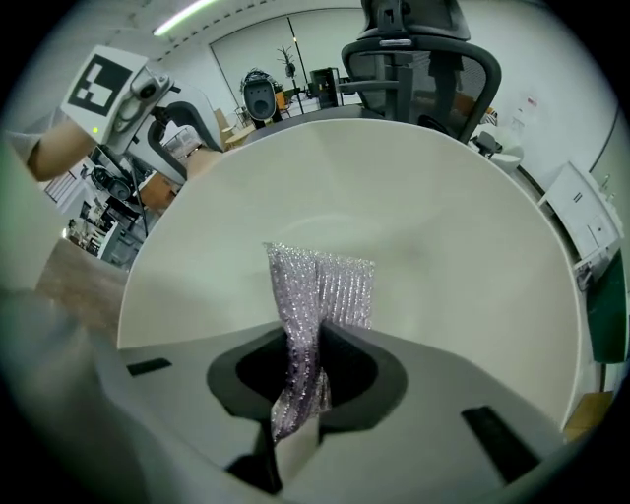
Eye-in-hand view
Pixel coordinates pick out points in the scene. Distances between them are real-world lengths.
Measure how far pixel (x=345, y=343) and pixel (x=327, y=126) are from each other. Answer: 17.8 centimetres.
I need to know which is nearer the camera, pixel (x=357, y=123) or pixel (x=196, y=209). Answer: Pixel (x=357, y=123).
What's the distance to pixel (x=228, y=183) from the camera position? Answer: 13.9 centimetres.
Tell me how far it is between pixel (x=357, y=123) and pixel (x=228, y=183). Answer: 14.3 centimetres.
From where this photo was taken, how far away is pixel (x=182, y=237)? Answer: 12.5 centimetres.
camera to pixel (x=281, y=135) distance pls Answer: 13.0 centimetres.
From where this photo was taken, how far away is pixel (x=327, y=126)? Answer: 12.2 centimetres.
